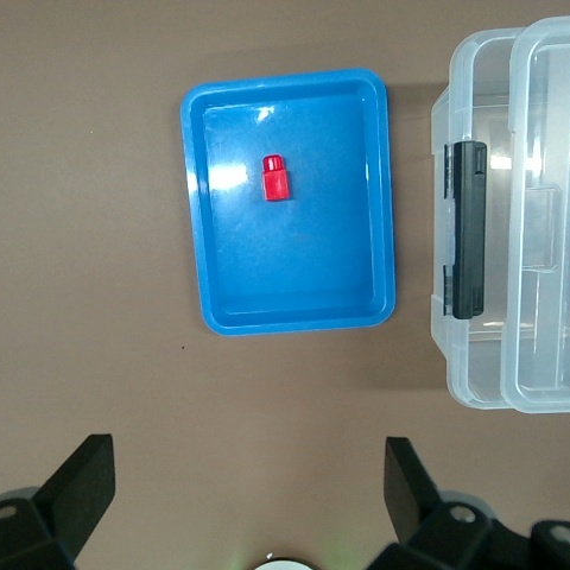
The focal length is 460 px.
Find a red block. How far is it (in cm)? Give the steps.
Pixel: (274, 179)
Edge pixels: (274, 154), (277, 200)
Apparent size = √((277 − 274)² + (200 − 154)²) = 46 px
Physical size ≈ 6.1 cm
Distance = focal length × physical size ÷ apparent size = 460 × 6.1 ÷ 46 = 61.0 cm
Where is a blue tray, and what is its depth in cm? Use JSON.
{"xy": [196, 211], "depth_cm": 61.5}
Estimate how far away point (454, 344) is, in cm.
49.2
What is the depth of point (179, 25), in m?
0.595
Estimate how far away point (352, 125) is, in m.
0.611
